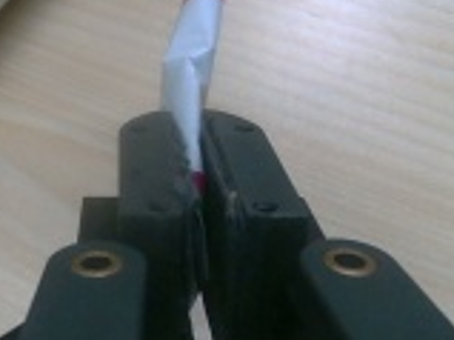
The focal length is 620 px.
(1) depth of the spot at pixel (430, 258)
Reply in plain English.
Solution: About 0.168 meters from the camera.
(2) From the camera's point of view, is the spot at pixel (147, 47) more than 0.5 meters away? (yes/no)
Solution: No
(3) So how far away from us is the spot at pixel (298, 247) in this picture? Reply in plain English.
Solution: 0.080 meters or so.
